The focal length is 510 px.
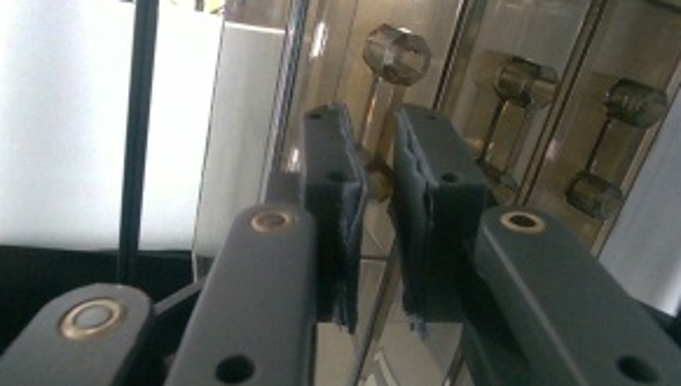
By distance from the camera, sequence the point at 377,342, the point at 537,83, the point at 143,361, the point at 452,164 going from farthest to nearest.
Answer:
the point at 377,342 → the point at 537,83 → the point at 452,164 → the point at 143,361

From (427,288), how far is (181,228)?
3.310ft

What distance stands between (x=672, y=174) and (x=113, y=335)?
13.7cm

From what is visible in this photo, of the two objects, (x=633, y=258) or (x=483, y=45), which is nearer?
(x=483, y=45)

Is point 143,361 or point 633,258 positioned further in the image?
point 633,258

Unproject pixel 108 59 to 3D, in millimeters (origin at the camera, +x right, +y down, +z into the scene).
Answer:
(-451, -260, 983)

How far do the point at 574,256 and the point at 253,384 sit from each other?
4.8 cm

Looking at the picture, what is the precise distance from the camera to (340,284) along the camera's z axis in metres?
0.088

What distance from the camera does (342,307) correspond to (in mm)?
89

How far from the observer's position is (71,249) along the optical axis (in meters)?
1.002

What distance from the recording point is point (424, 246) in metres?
0.085

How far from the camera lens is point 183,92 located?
3.252 feet

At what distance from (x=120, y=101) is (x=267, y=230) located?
3.317 feet

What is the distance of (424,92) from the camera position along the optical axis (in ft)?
0.339

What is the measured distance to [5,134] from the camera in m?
0.916

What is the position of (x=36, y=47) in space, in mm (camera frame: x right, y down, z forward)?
(-561, -267, 926)

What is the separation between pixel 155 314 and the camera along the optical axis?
0.067 m

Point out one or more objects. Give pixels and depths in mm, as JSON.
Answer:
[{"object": "drawer knob", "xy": [396, 54], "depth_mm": 104}]
